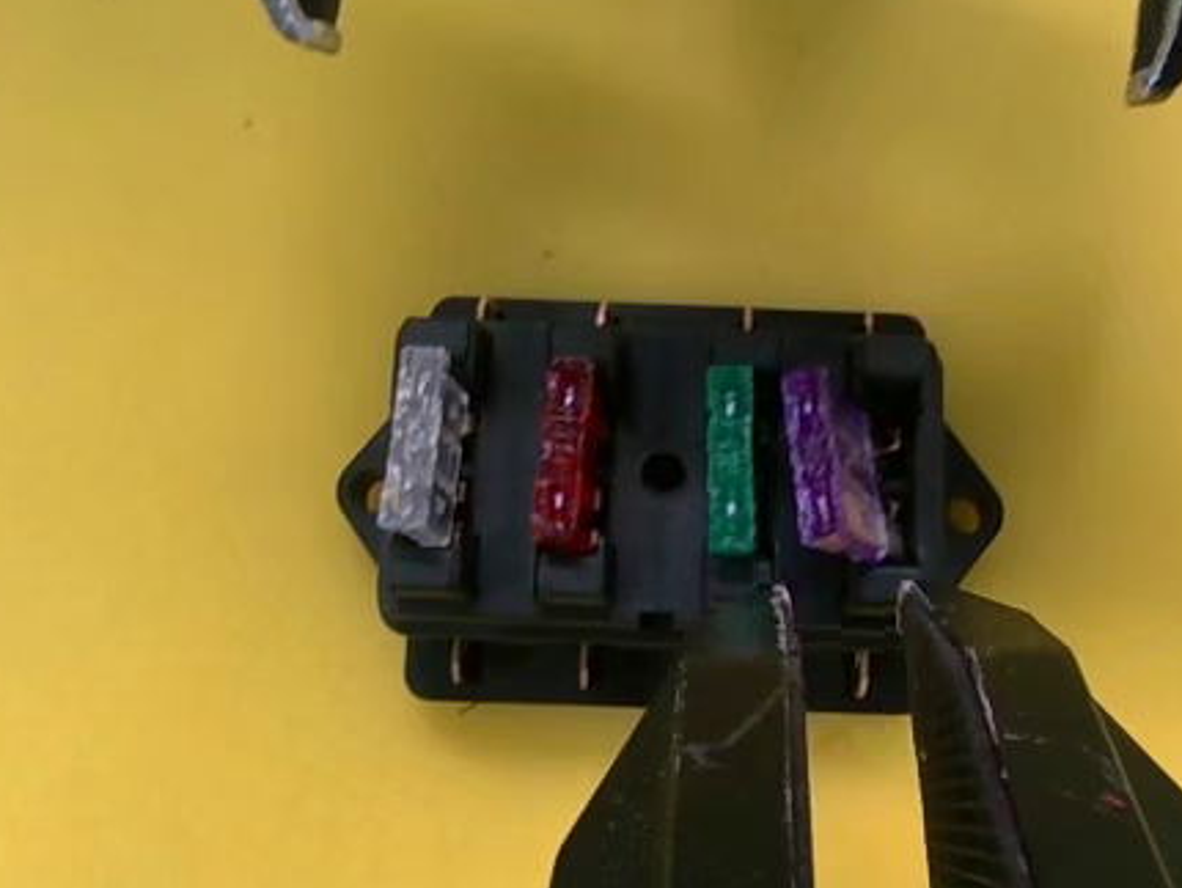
1. What is the longest dimension of the purple fuse located at 842,520 in cm?
2.3 centimeters.
2. Estimate the distance from the camera to the red fuse located at 573,419. Use cm.
12.3 centimeters.
